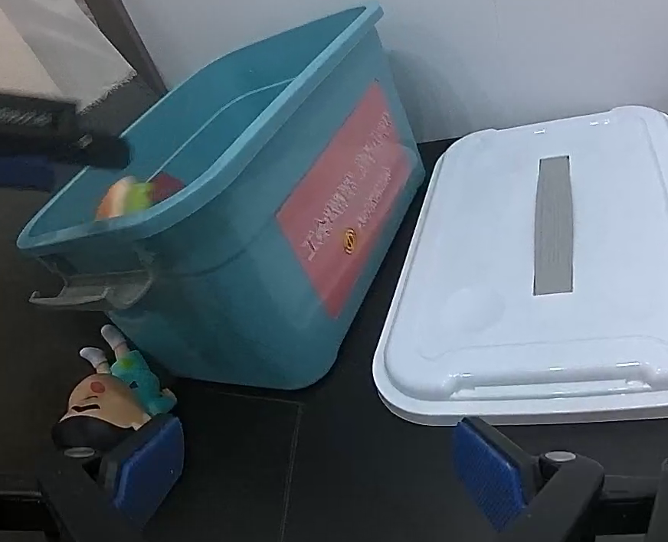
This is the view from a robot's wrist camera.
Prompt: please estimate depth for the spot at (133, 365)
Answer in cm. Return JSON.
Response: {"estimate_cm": 37}

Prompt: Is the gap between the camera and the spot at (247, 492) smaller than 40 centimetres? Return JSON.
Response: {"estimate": true}

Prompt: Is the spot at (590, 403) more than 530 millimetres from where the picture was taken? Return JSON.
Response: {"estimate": false}

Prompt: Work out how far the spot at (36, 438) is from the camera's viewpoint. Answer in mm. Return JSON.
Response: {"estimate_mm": 346}

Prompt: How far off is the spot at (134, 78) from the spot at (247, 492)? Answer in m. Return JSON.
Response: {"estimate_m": 0.38}

